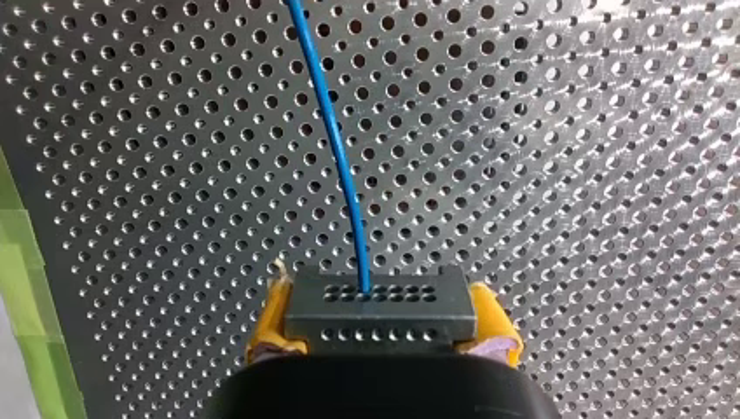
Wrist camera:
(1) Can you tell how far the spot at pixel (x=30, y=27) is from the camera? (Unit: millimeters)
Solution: 335 millimeters.
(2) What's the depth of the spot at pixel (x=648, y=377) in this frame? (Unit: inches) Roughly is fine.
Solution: 16 inches.
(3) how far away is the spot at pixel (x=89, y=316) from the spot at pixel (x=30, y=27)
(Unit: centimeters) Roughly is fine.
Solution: 21 centimeters.
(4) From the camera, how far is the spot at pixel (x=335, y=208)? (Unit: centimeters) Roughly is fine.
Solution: 37 centimeters.
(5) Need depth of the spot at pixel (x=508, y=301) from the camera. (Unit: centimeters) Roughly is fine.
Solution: 39 centimeters.
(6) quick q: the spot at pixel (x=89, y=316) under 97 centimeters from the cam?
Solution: Yes.
